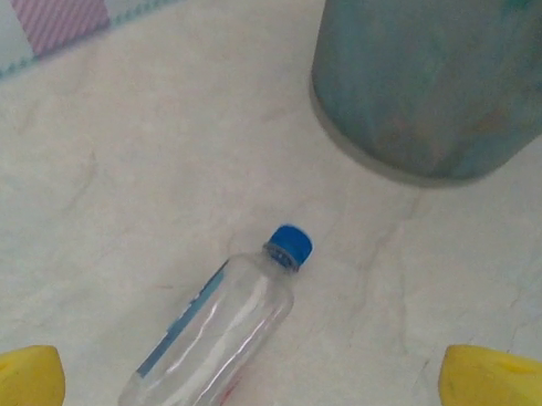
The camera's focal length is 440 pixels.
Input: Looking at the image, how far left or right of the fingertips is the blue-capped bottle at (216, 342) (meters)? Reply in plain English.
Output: Measured left/right from the fingertips, the blue-capped bottle at (216, 342) sits 0.020 meters to the left.
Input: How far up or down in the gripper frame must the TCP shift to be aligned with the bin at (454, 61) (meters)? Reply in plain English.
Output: In the gripper frame, the vertical correction needed to align with the bin at (454, 61) is 0.034 meters up.
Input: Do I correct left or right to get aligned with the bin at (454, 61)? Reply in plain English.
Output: In this image, the bin at (454, 61) sits on the gripper's right.
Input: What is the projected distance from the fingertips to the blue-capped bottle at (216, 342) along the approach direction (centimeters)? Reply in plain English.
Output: Looking down the gripper's axis, the fingertips are behind the blue-capped bottle at (216, 342) by 13.5 centimeters.
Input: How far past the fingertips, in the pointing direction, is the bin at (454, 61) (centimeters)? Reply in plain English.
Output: Ignoring sideways offset, the bin at (454, 61) is ahead of the fingertips along the approach axis by 21.6 centimeters.
